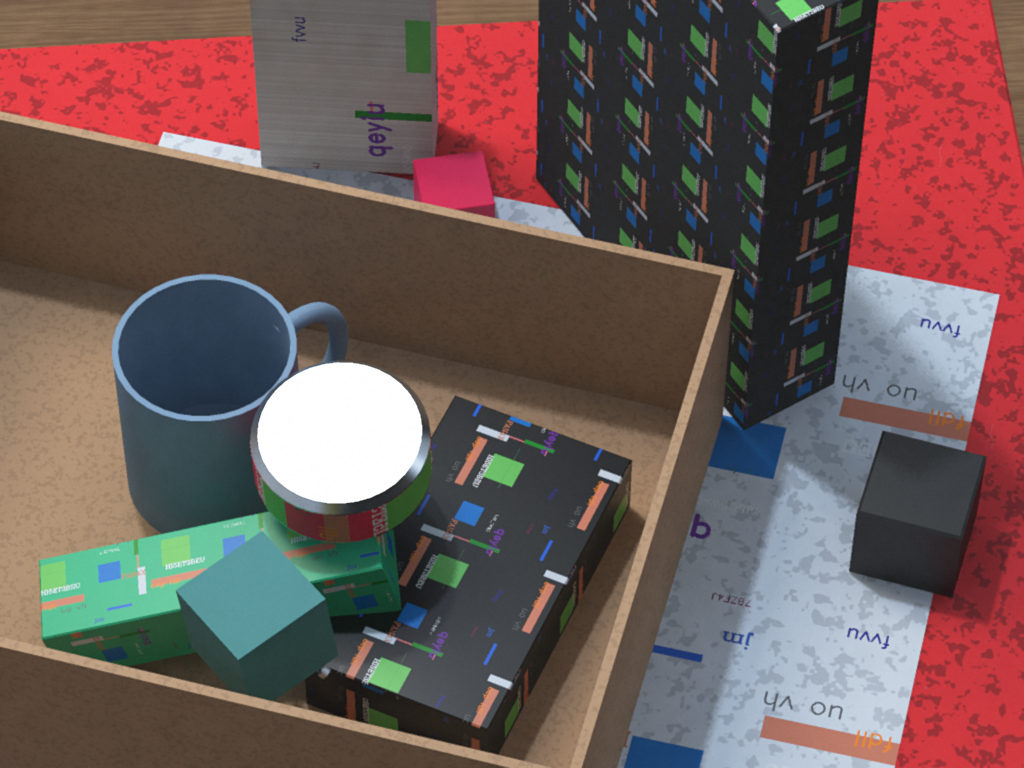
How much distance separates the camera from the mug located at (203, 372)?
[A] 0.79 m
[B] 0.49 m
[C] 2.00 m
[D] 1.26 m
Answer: [C] 2.00 m
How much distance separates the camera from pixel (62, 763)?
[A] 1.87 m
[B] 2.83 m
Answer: [A] 1.87 m
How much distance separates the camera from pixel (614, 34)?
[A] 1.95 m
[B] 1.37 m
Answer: [A] 1.95 m
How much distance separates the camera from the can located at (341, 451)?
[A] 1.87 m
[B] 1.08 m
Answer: [A] 1.87 m
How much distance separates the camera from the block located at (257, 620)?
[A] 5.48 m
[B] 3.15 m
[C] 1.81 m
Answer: [C] 1.81 m
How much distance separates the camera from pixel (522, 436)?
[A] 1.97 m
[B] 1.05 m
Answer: [A] 1.97 m
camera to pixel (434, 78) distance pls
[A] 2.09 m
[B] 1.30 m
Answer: [A] 2.09 m
